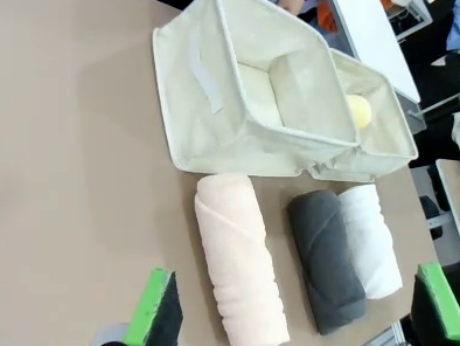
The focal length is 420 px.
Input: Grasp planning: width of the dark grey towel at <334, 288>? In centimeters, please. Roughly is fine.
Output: 7cm
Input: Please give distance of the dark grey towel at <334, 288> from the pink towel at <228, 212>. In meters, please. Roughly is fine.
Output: 0.22m
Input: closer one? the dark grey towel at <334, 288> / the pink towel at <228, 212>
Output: the pink towel
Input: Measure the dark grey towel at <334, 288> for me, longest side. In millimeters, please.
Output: 208mm
